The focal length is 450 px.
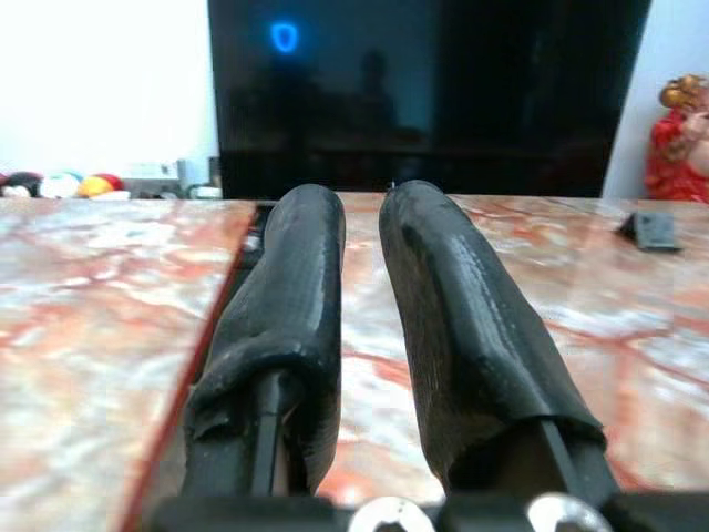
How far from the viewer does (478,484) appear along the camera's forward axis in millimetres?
77

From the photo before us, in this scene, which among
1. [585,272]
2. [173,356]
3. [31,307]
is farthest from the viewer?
[585,272]

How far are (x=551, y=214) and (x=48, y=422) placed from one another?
0.81m

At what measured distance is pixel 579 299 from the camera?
50.7 centimetres

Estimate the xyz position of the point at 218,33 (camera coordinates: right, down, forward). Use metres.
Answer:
(-0.314, -0.529, 1.039)

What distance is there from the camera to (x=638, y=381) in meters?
0.37

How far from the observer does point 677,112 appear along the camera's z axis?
1197 mm

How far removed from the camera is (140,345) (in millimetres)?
408

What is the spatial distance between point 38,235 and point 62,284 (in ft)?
0.67

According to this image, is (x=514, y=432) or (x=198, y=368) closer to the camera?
(x=514, y=432)

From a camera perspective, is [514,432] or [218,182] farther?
[218,182]

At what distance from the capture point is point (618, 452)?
0.30 metres

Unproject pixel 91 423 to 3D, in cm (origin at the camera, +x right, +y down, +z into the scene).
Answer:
(-18.7, 11.8, 31.5)

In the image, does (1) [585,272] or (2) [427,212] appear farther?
(1) [585,272]

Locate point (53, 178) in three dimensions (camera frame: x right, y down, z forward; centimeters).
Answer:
(-82.3, -22.0, 121.7)

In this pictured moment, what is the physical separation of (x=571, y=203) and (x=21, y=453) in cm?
94.7

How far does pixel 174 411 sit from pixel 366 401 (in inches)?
5.77

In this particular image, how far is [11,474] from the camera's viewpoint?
27.4 centimetres

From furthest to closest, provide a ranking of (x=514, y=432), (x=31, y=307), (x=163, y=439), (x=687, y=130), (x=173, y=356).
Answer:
(x=687, y=130)
(x=31, y=307)
(x=173, y=356)
(x=163, y=439)
(x=514, y=432)

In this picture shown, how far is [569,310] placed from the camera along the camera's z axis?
1.578 ft

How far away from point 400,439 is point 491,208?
2.053 feet

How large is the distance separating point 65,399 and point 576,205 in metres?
0.91

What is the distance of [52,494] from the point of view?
262 millimetres
